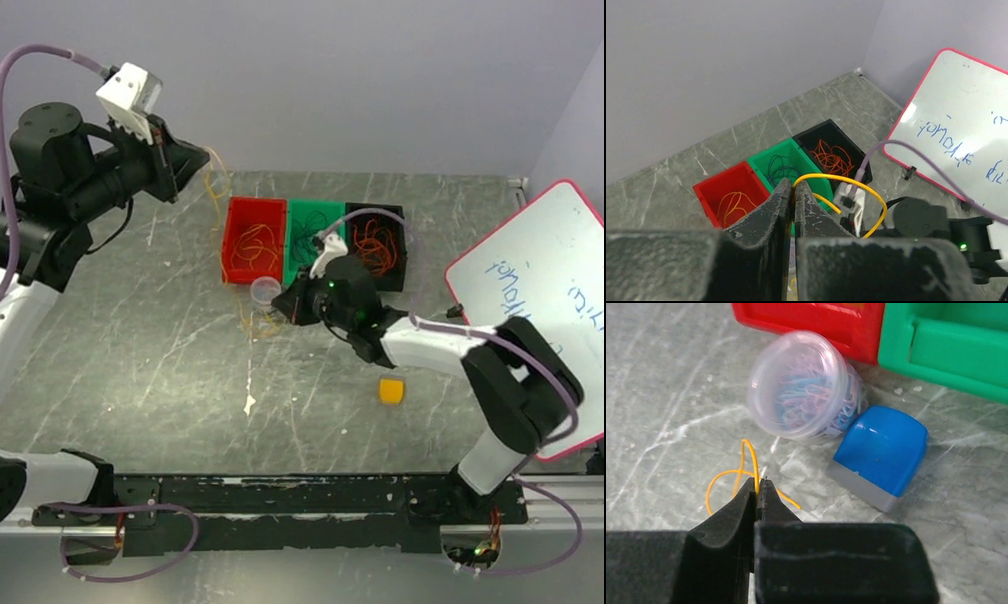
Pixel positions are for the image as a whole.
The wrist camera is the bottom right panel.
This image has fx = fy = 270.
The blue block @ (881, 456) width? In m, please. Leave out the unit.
0.042
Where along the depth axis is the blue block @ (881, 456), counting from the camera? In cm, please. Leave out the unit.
15.0
